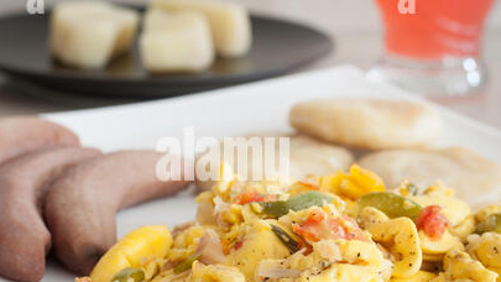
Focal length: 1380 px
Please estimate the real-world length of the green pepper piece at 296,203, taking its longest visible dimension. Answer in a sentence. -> At its longest, the green pepper piece at 296,203 measures roughly 2.7 cm.
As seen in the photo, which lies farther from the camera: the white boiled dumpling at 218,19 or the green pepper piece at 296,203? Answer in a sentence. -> Of the white boiled dumpling at 218,19 and the green pepper piece at 296,203, the one with the larger depth is the white boiled dumpling.
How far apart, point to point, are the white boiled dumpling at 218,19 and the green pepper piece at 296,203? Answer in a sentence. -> In the real scene, the white boiled dumpling at 218,19 and the green pepper piece at 296,203 are separated by 32.2 cm, point to point.
